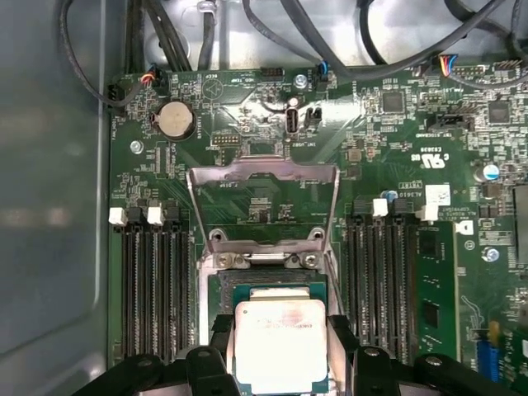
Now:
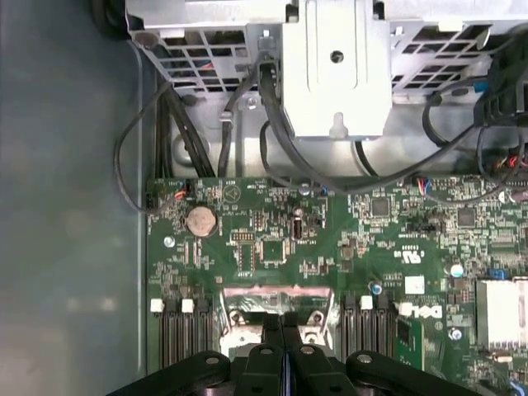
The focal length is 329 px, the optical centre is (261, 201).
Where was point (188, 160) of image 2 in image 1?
[163, 60]
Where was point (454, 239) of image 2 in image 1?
[486, 139]
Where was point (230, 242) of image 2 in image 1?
[211, 146]
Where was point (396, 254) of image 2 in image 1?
[414, 158]
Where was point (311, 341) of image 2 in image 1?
[310, 262]
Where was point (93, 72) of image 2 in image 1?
out of view
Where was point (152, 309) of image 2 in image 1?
[111, 222]
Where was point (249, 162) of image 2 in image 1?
[235, 61]
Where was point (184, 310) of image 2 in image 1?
[151, 221]
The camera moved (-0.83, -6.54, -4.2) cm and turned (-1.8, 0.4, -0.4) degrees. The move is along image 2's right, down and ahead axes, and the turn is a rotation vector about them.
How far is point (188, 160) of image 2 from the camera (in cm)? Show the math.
Match in image 1: (163, 60)
Lens distortion: small
Corrected for the turn = (163, 60) rotated by (1.8, -0.4, 0.4) degrees = (160, 47)
Shift in y = 47 − 160 = -113 px
Pixels from centre = 47 − 201 = -154 px
Depth = (focal length × move down − pixels from centre × move ahead) / shift = (329 × (-6.54) − (-154) × (-4.2)) / (-113) = (-2151.66 − 646.8) / (-113) = -2798.46 / (-113) = 24.8 cm
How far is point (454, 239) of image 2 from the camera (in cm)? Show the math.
Match in image 1: (486, 139)
Lens distortion: small
Corrected for the turn = (486, 139) rotated by (1.8, -0.4, 0.4) degrees = (485, 130)
Shift in y = 130 − 239 = -109 px
Pixels from centre = 130 − 201 = -71 px
Depth = (focal length × move down − pixels from centre × move ahead) / shift = (329 × (-6.54) − (-71) × (-4.2)) / (-109) = (-2151.66 − 298.2) / (-109) = -2449.86 / (-109) = 22.5 cm
